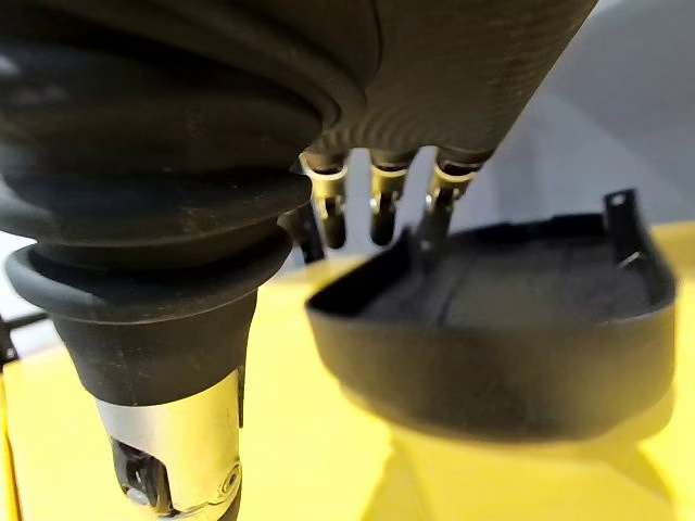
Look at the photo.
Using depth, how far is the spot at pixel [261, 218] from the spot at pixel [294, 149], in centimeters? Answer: Around 1.5 centimeters.
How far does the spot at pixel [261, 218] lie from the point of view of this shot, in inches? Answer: Around 2.4 inches.
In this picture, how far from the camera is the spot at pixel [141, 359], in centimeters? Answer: Around 6.9 centimeters.
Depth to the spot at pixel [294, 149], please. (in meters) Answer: Around 0.064 meters.
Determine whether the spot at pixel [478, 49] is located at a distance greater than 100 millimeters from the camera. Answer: No.
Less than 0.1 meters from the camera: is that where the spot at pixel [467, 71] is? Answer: Yes.
